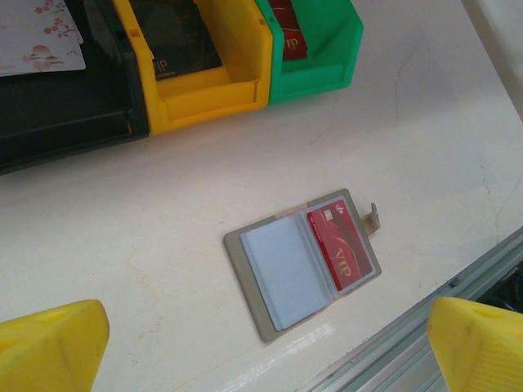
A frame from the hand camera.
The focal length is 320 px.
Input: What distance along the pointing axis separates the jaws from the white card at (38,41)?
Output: approximately 0.226 m
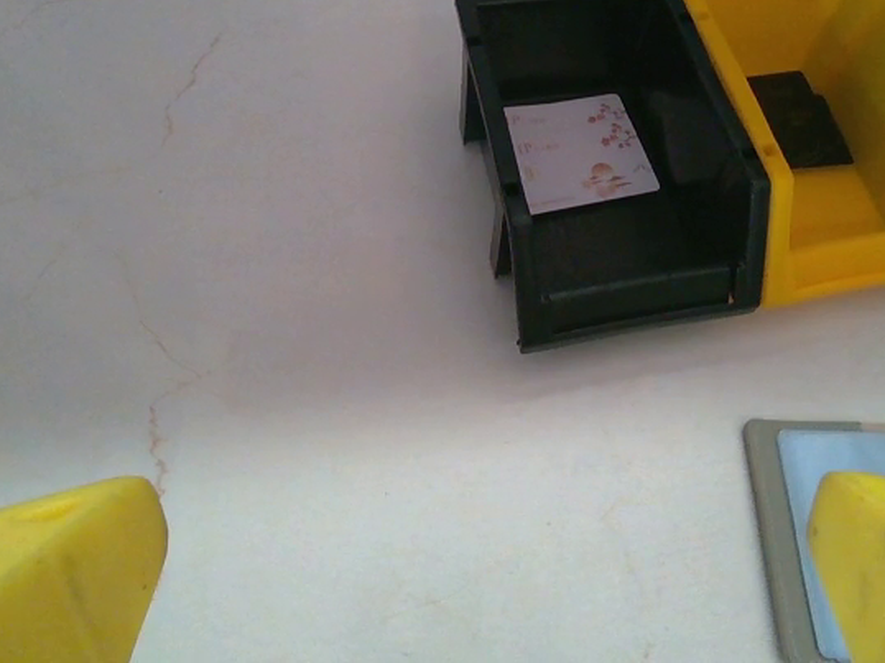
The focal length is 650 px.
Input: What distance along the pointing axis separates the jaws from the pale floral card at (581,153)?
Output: approximately 0.297 m
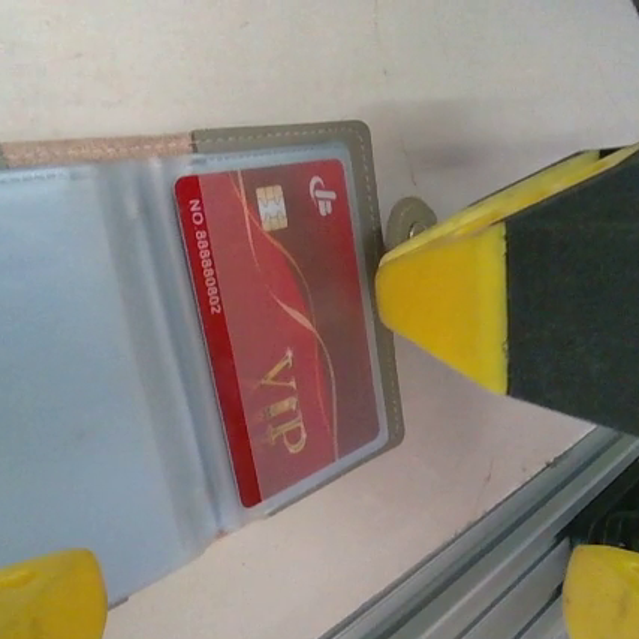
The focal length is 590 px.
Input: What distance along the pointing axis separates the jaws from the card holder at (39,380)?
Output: approximately 0.037 m
